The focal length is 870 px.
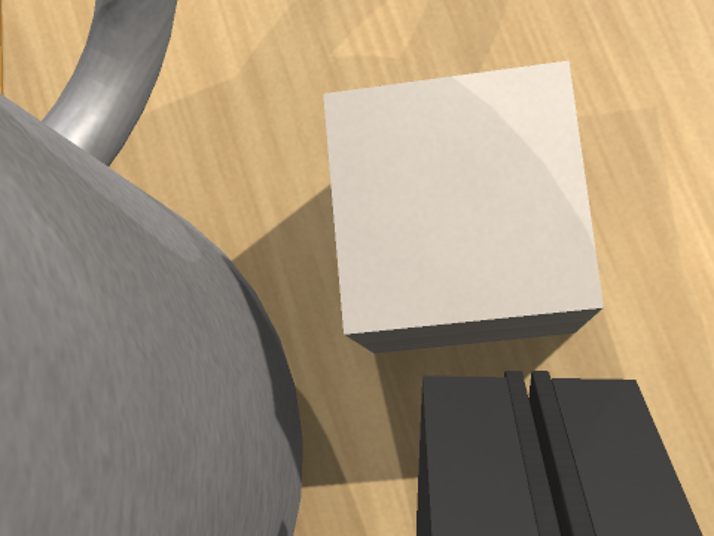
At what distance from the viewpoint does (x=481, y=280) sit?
10.0 cm

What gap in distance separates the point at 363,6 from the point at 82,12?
48 millimetres

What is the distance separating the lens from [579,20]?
5.29 inches

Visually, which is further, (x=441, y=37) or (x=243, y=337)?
(x=441, y=37)

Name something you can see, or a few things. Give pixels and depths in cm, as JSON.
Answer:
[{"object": "block", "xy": [461, 210], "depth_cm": 10.2}]

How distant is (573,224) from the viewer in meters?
0.100

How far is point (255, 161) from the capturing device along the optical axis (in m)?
0.138

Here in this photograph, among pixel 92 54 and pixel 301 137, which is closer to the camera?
pixel 92 54

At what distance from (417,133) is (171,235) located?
31 millimetres

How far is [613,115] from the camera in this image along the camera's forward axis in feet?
0.430

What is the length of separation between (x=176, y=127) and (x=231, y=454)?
67 mm

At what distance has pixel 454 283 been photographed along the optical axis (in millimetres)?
100

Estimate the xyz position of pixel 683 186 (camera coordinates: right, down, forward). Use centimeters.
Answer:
(4.8, -1.2, 12.8)

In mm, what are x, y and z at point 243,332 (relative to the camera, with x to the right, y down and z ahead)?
(-14, 8, 109)

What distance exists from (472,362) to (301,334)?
0.026 meters

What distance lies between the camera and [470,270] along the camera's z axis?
3.95 inches

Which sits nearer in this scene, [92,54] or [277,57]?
[92,54]

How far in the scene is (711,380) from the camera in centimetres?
12.3
